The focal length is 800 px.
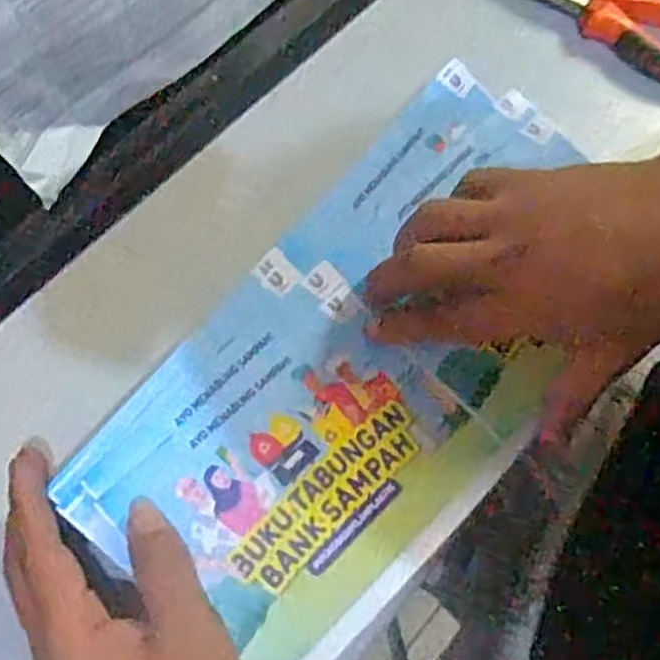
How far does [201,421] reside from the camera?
0.36 m

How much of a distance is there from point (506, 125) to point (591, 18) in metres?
0.13

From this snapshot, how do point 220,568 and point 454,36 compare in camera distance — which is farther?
point 454,36

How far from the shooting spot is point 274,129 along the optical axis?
1.517ft

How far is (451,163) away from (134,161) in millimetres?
312

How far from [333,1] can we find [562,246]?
1.416 ft

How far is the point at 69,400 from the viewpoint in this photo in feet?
1.33

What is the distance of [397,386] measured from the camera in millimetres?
386

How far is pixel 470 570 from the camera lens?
0.49m

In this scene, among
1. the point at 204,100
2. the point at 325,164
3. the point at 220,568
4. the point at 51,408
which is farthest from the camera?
the point at 204,100

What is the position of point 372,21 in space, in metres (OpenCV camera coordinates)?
(0.028, -0.202, 0.512)

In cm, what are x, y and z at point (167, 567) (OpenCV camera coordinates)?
(-6.7, 9.7, 33.3)

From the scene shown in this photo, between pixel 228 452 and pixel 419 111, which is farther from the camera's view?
pixel 419 111

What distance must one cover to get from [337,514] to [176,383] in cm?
9.4

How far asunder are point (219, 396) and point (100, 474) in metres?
0.06

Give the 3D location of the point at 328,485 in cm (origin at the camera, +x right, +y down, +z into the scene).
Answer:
(-0.1, 7.0, 36.9)

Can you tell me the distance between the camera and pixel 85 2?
45.1cm

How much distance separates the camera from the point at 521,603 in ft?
1.51

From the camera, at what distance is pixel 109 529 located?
1.144 feet

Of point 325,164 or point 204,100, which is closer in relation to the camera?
point 325,164

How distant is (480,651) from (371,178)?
0.28m

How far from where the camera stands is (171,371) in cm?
36.9

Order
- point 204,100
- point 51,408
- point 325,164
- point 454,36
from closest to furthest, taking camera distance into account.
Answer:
point 51,408 → point 325,164 → point 454,36 → point 204,100
